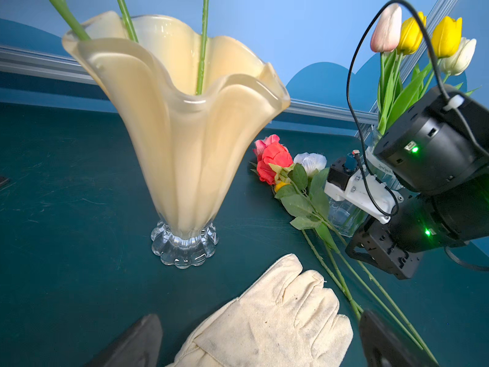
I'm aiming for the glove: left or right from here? right
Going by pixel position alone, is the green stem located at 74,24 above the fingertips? yes
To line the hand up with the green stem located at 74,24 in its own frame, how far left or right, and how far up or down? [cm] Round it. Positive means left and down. 10, -11
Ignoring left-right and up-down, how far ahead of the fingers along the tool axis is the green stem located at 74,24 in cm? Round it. 7
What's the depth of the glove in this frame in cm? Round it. 25
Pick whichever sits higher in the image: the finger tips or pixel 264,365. the finger tips
